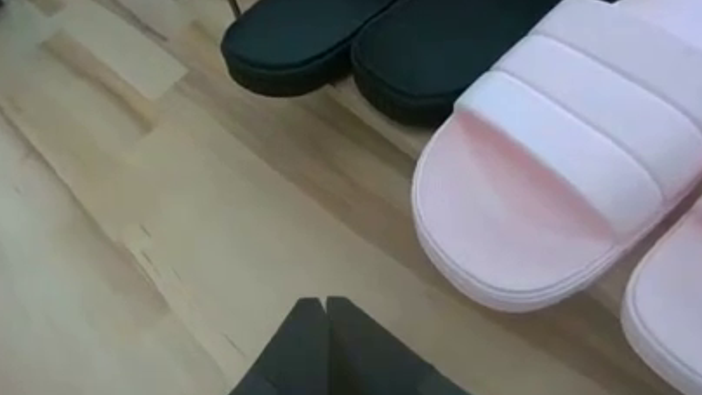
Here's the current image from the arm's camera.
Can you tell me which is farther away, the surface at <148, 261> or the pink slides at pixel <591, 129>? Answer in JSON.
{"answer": "surface at <148, 261>"}
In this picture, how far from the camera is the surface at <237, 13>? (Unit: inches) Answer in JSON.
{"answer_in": 18.7}
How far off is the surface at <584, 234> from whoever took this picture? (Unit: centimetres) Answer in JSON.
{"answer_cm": 23.8}
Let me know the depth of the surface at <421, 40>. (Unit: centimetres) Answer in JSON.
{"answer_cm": 31.7}
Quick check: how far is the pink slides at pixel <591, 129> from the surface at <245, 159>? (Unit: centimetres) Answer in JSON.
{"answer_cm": 22.6}
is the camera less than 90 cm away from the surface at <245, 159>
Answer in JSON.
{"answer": true}
